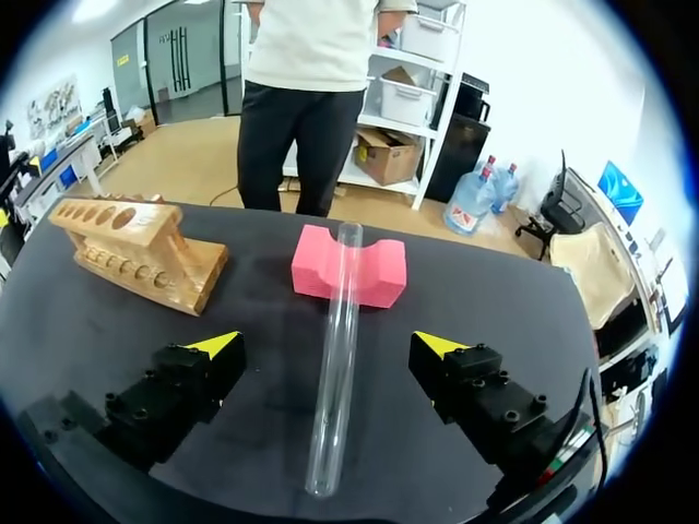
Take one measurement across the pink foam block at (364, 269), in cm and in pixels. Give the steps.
Physical size ≈ 8.1 cm
Opposite edges: (293, 257), (406, 277)
Size in the image = sqrt((406 - 293)^2 + (277 - 257)^2) = 115 px
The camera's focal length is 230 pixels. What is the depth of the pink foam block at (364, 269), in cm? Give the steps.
Distance = focal length * physical size / size in the image = 230 * 8.1 / 115 = 16.2 cm
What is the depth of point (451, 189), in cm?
149.0
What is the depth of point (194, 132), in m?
2.24
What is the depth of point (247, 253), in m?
0.20
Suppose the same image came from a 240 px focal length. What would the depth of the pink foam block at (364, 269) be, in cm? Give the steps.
Distance = focal length * physical size / size in the image = 240 * 8.1 / 115 = 16.9 cm
